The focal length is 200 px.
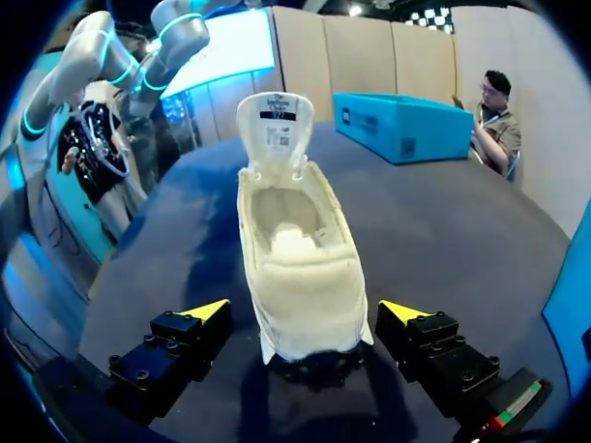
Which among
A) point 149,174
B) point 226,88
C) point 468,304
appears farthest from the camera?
point 149,174

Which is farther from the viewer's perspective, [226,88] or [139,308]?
[226,88]

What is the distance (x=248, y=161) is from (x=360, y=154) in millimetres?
298

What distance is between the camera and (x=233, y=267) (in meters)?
0.234

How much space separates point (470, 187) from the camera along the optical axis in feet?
0.990

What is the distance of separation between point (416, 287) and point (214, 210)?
33.4 centimetres

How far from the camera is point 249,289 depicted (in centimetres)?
20.6

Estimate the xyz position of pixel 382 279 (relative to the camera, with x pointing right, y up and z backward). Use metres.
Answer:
(0.090, -0.059, -0.191)

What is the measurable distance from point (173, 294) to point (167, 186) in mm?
426

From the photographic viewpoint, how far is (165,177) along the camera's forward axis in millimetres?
593

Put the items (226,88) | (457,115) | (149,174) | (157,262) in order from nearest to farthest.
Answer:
1. (157,262)
2. (457,115)
3. (226,88)
4. (149,174)

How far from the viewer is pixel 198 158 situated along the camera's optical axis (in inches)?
26.88

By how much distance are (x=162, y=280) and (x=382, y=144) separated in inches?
19.70

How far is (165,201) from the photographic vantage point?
42.7cm

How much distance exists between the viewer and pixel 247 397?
116 millimetres

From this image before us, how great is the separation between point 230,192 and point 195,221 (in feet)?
0.317

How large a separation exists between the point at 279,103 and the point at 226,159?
50.2 centimetres

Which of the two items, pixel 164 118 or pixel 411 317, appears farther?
pixel 164 118

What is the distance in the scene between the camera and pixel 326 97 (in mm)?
1886

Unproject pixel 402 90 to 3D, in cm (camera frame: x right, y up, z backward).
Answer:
(125.4, 159.4, -181.8)

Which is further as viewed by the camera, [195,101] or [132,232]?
[195,101]

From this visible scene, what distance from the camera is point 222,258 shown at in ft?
0.814

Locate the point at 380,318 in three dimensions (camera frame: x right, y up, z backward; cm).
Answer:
(4.9, -5.6, -10.0)
